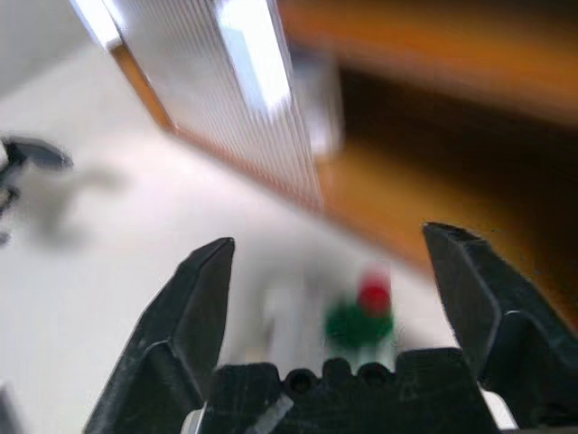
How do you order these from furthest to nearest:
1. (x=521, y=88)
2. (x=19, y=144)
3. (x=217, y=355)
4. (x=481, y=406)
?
(x=19, y=144)
(x=521, y=88)
(x=217, y=355)
(x=481, y=406)

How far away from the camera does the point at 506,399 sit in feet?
0.238

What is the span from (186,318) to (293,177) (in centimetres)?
21.2

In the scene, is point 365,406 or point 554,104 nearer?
point 365,406

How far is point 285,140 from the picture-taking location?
24.9 centimetres

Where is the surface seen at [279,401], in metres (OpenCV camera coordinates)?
(-0.001, 0.032, 0.060)

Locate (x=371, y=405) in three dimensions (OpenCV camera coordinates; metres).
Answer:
(0.014, 0.032, 0.059)

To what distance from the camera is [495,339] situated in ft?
0.228

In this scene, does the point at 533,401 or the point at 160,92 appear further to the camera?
the point at 160,92

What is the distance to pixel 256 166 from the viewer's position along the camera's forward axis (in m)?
0.311

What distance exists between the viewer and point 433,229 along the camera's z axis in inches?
4.12

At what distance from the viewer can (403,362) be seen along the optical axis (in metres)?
0.065

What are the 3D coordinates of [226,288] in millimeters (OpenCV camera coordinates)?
(-17, 21, 101)

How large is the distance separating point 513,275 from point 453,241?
1.8 cm

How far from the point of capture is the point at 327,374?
6.5 centimetres

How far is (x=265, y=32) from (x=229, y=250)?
11.7 cm

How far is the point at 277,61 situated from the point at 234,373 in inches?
6.32

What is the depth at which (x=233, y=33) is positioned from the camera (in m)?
0.173

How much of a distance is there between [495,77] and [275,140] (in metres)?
0.162

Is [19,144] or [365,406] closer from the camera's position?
[365,406]

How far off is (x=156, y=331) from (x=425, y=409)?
0.164ft

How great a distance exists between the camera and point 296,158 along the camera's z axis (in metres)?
0.257

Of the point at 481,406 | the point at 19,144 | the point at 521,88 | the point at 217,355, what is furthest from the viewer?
the point at 19,144
